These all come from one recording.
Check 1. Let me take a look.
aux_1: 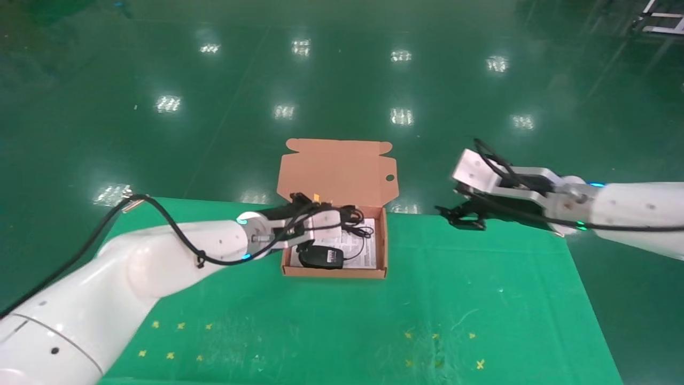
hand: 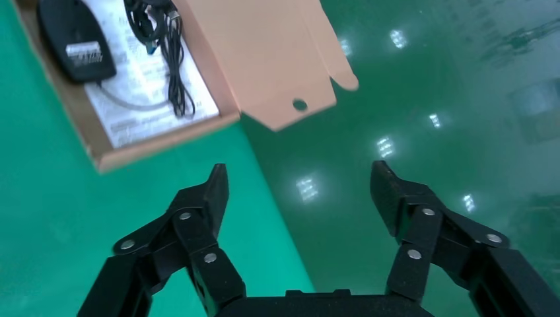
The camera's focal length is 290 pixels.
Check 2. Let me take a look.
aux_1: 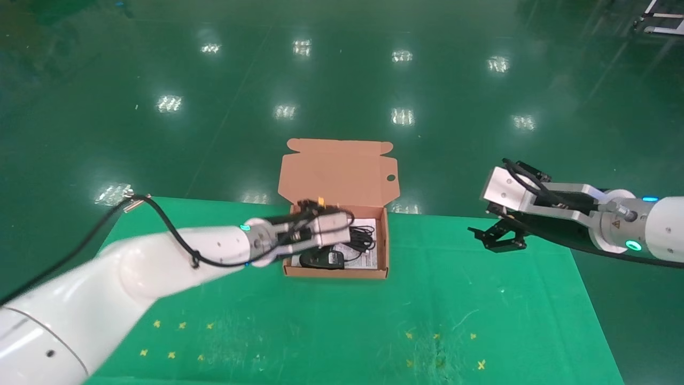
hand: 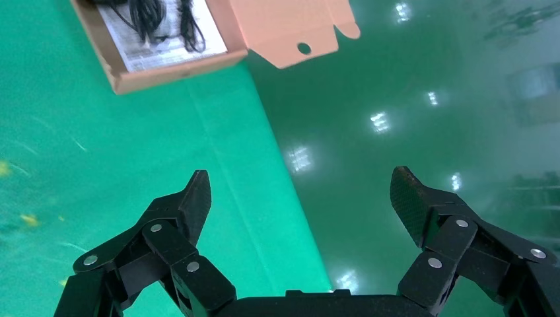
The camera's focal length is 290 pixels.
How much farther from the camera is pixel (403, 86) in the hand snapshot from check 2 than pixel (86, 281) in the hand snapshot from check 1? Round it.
38 cm
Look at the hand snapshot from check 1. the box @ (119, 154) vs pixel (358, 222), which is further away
Pixel (358, 222)
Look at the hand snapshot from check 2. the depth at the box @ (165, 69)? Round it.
About 36 cm
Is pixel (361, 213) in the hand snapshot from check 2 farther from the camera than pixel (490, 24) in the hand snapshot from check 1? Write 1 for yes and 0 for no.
0
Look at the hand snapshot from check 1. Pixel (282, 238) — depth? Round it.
About 44 cm
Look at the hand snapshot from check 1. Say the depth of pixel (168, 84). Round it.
About 39 cm
